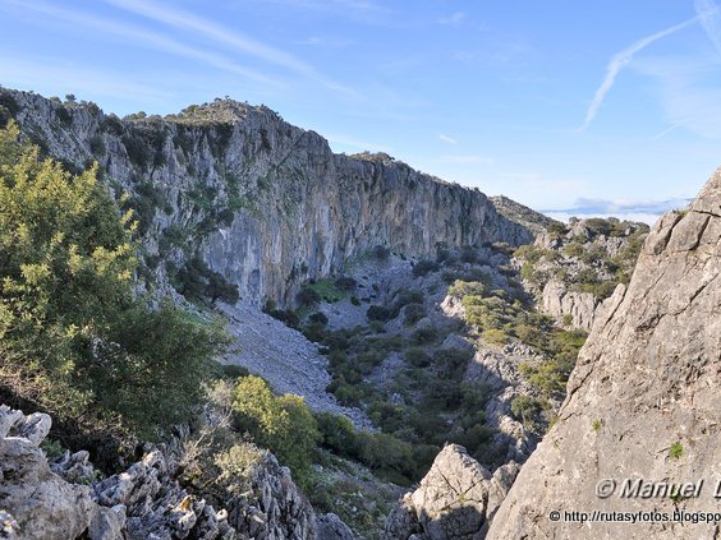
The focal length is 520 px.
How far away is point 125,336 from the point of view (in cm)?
1329

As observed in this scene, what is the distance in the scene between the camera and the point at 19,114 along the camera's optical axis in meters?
35.8

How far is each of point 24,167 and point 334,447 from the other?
78.1 feet

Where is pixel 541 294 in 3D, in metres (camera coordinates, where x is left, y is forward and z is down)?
(-22.67, 64.23, 3.05)

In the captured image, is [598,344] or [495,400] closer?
[598,344]

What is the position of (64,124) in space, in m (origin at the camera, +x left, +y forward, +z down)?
(22.57, 39.66, -11.12)

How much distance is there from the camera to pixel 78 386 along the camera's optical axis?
11.6 meters

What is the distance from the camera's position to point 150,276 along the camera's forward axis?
33.6 metres

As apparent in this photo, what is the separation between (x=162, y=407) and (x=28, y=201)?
5.91 m

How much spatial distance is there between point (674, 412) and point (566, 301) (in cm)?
4857

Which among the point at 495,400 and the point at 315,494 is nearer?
the point at 315,494

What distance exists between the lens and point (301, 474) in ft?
71.2

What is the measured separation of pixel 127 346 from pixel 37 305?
9.61 ft

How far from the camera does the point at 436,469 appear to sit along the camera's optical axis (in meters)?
17.1

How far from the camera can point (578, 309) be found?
53539 mm

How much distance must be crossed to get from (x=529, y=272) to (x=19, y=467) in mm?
68755

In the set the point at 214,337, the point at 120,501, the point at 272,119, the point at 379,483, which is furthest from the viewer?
the point at 272,119

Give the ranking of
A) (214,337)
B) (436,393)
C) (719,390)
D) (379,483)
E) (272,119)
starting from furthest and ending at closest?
(272,119) → (436,393) → (379,483) → (214,337) → (719,390)

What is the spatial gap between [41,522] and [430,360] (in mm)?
45639

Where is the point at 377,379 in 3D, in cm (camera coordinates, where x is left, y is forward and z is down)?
(-162, 4832, 1032)

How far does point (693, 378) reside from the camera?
32.9 ft

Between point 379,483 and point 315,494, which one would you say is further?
point 379,483

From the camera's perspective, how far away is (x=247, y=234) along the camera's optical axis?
58.4 meters
